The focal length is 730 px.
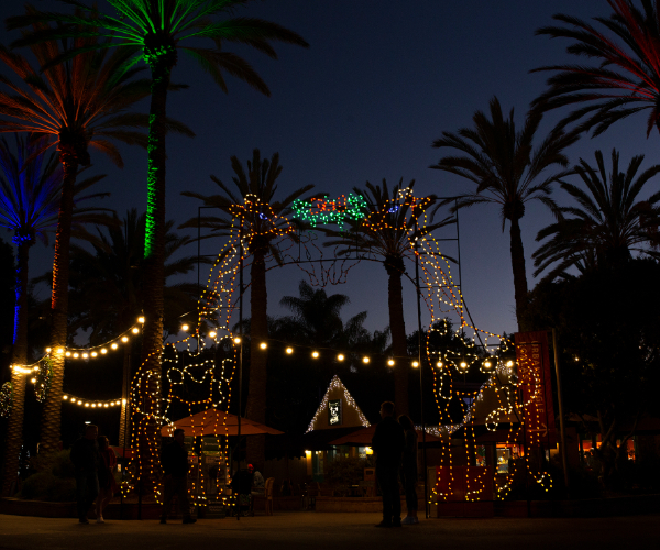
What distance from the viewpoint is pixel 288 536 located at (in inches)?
349

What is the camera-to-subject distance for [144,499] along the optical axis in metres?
14.6

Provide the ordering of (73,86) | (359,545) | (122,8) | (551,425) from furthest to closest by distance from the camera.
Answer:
(73,86) > (122,8) > (551,425) > (359,545)

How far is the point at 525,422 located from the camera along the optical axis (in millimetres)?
13641

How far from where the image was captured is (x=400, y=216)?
27.4 m

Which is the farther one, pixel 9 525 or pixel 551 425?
pixel 551 425

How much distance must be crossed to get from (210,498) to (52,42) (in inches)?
559

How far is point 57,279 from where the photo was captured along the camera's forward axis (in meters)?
20.6

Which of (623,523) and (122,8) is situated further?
(122,8)

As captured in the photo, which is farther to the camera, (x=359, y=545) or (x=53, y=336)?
(x=53, y=336)

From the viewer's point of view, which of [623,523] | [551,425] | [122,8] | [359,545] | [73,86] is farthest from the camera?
[73,86]

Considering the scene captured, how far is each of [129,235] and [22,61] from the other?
12202 millimetres

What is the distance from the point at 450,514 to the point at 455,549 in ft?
19.3

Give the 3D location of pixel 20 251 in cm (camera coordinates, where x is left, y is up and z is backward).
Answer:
(1074, 82, -2520)

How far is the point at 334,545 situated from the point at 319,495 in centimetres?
1408

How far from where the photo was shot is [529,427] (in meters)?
13.8

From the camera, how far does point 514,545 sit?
24.3ft

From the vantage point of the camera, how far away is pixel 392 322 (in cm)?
2642

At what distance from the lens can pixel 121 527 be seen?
10734 millimetres

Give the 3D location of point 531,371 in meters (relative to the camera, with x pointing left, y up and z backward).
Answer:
(-3.88, -1.85, -13.97)

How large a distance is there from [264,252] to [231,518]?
12292 millimetres

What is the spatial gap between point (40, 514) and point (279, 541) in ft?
28.4

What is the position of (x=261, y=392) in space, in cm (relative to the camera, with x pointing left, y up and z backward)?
(230, -392, -2430)
